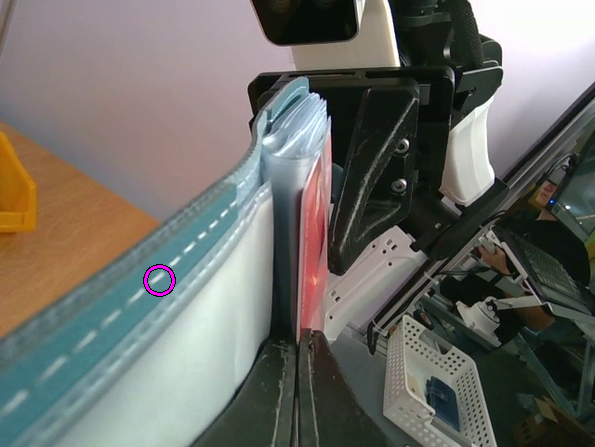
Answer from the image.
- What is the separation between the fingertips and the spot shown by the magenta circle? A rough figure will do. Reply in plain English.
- About 2 inches.
